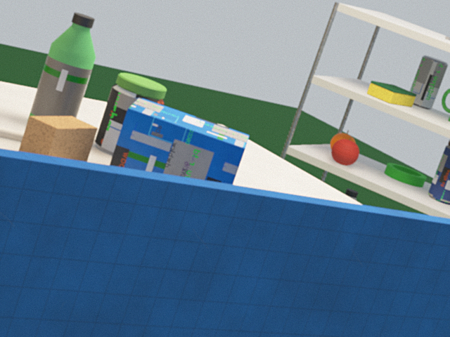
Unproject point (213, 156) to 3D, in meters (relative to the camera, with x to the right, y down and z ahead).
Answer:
(-0.014, -0.015, 1.600)

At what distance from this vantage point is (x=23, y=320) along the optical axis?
3.190 ft

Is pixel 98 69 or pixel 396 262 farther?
pixel 98 69

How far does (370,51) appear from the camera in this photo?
329.9 cm

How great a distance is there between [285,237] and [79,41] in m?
0.742

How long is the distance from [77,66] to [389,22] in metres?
1.337

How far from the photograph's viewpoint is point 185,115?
5.522ft

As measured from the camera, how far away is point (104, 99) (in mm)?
6078

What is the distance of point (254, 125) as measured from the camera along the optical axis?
22.349ft

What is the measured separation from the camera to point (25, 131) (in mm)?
1592

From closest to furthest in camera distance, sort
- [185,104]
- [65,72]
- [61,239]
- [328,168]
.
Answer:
1. [61,239]
2. [65,72]
3. [328,168]
4. [185,104]

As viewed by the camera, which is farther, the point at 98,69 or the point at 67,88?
the point at 98,69

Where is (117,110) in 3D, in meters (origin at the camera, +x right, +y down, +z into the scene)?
(-0.147, -0.079, 1.756)

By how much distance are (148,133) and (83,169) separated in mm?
648

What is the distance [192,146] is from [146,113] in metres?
0.070

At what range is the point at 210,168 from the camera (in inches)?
63.13

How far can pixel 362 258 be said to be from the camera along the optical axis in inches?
46.14
